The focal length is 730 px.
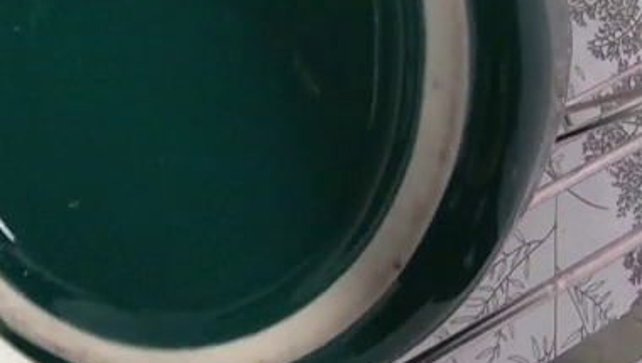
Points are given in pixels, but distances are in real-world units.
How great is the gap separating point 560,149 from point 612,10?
54 mm

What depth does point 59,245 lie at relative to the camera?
0.081m

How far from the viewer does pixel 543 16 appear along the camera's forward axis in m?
0.072

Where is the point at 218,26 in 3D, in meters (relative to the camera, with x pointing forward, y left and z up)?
(0.073, 0.010, 0.016)

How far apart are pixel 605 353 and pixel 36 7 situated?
0.232 m

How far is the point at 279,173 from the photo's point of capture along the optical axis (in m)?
0.074

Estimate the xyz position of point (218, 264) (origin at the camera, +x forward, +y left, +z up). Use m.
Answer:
(0.077, 0.011, -0.009)

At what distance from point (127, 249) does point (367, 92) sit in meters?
0.032

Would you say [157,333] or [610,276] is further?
[610,276]

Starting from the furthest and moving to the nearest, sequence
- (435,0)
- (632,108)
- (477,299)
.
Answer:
(632,108) → (477,299) → (435,0)

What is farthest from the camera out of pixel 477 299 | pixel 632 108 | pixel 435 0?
pixel 632 108

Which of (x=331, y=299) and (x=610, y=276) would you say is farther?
(x=610, y=276)

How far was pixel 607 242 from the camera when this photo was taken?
0.834ft

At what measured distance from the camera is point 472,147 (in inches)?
2.72

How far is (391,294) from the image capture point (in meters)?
0.074

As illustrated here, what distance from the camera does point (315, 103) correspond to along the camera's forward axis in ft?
0.236

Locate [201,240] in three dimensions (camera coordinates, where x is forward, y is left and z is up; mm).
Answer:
(77, 13, -6)

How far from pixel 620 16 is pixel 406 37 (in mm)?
216

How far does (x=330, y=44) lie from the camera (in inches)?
2.77

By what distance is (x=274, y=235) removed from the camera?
0.247ft

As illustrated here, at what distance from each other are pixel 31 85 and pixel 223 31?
0.023 meters

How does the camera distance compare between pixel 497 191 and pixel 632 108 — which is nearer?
pixel 497 191
